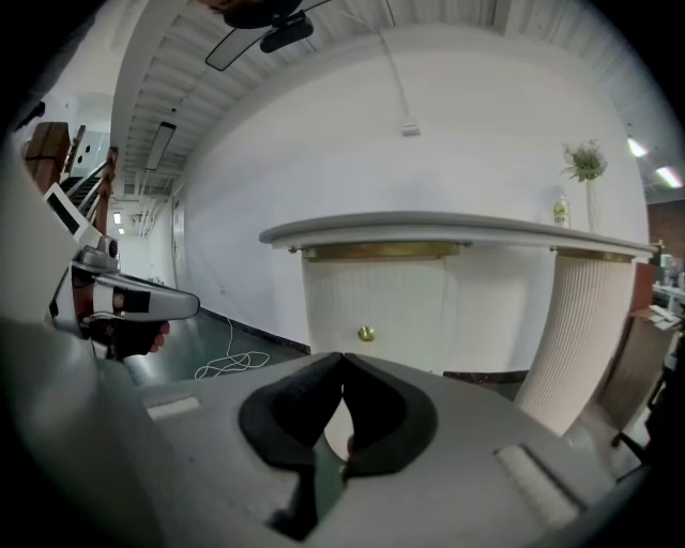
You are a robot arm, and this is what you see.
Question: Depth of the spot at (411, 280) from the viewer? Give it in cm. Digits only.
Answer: 23.4

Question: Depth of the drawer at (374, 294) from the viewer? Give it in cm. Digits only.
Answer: 24.1

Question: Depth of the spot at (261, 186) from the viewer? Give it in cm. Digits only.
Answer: 104.6

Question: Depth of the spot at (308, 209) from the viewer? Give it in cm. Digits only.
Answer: 90.9

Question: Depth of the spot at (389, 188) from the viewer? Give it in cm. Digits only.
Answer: 71.5

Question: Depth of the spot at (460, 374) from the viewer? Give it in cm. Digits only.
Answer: 66.9

